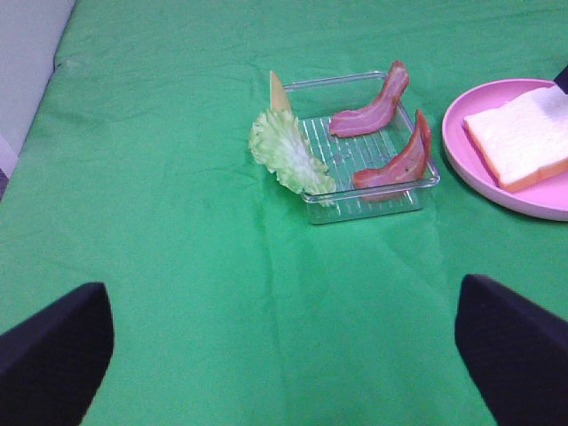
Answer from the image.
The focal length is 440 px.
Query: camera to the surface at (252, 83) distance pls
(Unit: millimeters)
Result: 627 millimeters
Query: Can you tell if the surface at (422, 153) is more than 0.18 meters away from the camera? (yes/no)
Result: yes
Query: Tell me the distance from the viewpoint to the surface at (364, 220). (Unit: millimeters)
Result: 452 millimeters
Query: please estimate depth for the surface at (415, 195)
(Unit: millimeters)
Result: 464 millimeters
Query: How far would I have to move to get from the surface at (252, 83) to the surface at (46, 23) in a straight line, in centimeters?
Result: 34.7 centimeters
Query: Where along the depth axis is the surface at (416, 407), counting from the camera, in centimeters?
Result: 33.3 centimeters
